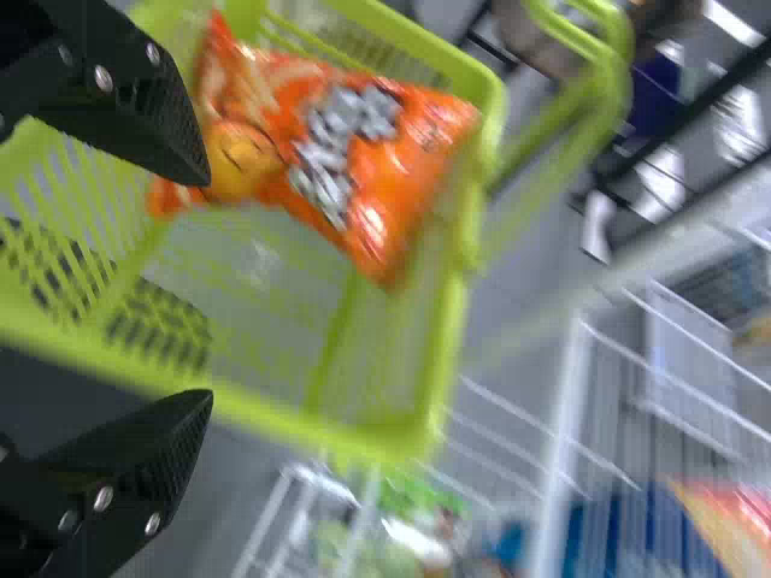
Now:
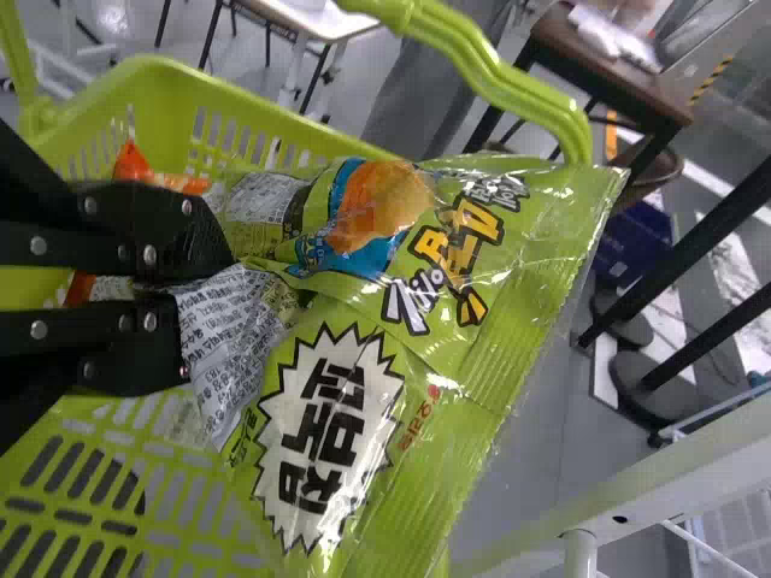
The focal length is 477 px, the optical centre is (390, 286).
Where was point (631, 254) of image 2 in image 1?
[642, 113]
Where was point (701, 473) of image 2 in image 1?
[655, 259]
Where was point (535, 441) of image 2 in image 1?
[528, 289]
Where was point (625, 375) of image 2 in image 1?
[618, 233]
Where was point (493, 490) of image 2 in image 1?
[488, 330]
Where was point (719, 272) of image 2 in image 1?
[722, 131]
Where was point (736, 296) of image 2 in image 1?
[737, 157]
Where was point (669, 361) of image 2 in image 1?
[658, 219]
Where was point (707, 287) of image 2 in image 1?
[708, 147]
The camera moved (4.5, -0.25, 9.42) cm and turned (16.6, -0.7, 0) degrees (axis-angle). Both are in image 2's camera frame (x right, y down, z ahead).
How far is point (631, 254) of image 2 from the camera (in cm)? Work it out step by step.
Same point in image 1: (642, 113)
Lens distortion: small
With the camera's turn undone = (642, 113) rotated by (-16.6, 0.7, 0) degrees = (634, 258)
Parallax in y = 258 - 254 = 4 px, too small to triangulate
Depth by eye ~ 218.7 cm
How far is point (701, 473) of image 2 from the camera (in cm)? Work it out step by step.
Same point in image 1: (655, 259)
Lens distortion: small
With the camera's turn undone = (655, 259) rotated by (-16.6, 0.7, 0) degrees = (670, 400)
Parallax in y = 400 - 473 = -73 px
Pixels from centre = 400 - 286 = 114 px
Depth = (focal length * move down - pixels from centre * move ahead) / parallax = (477 * (-0.25) - 114 * 9.42) / (-73) = (-119.25 - 1073.88) / (-73) = -1193.13 / (-73) = 16.3 cm
